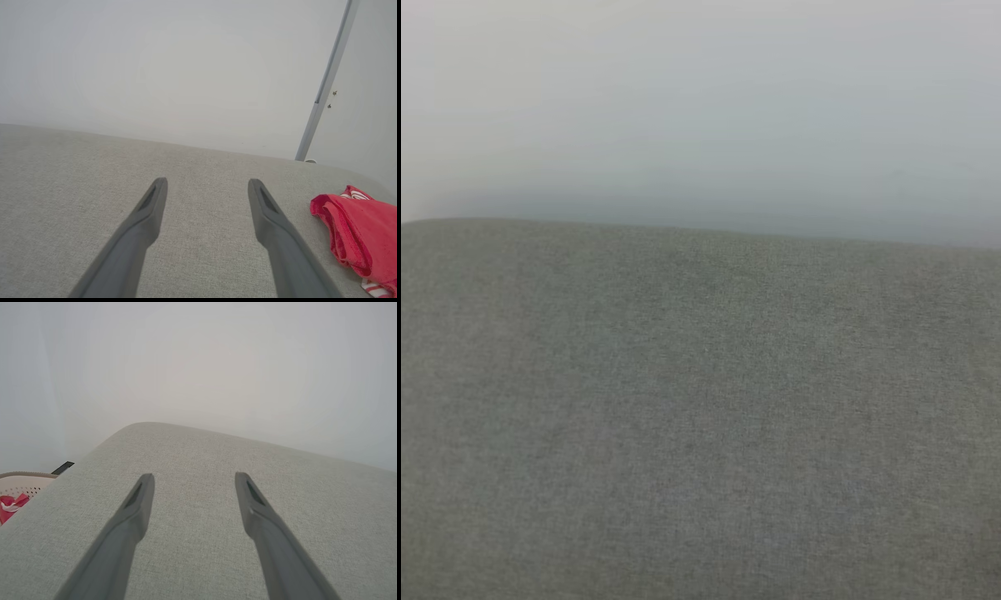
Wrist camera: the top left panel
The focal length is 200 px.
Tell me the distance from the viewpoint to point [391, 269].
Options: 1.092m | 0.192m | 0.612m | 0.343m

0.192m

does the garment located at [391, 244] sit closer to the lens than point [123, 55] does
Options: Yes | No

Yes

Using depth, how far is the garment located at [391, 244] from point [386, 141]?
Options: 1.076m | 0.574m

0.574m

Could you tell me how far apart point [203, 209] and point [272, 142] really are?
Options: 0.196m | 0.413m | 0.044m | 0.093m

0.413m

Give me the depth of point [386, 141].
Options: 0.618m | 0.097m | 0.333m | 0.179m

0.618m

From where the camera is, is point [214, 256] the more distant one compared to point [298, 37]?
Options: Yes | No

No

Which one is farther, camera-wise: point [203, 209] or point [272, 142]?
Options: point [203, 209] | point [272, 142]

point [272, 142]

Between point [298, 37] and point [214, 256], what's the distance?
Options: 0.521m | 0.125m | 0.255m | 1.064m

0.521m

